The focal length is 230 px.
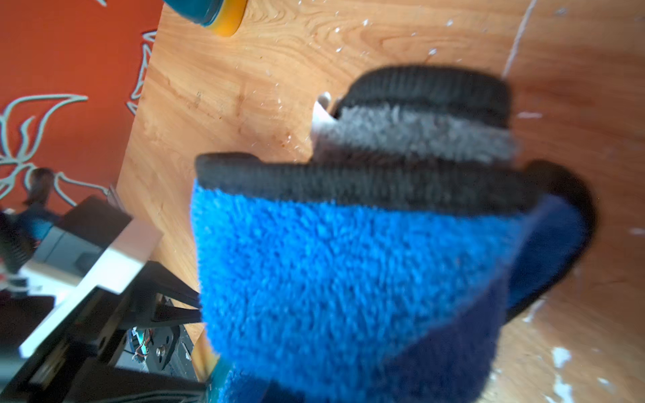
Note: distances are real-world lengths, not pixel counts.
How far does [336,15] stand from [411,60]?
93mm

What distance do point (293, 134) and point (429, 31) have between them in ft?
0.445

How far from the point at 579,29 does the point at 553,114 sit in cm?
4.3

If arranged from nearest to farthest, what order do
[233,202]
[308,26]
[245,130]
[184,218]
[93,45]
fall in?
1. [233,202]
2. [308,26]
3. [245,130]
4. [184,218]
5. [93,45]

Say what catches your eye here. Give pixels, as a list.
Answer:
- blue fuzzy cloth [349,279]

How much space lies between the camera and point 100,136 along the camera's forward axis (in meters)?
0.499

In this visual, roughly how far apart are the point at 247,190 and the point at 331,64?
0.646 feet

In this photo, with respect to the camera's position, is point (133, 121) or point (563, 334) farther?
point (133, 121)

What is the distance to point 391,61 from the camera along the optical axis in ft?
0.581

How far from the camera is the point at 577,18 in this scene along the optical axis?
0.399ft

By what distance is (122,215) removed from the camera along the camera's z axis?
5.28 inches

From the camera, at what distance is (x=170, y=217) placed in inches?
14.56

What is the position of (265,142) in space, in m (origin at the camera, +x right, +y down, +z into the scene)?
(-0.059, -0.060, 0.255)

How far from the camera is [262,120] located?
10.24 inches

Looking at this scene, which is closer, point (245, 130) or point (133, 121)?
point (245, 130)

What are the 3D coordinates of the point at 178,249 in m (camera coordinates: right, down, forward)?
(-0.215, 0.071, 0.348)

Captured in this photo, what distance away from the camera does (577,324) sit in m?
0.114

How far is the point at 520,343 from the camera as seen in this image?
0.125 meters
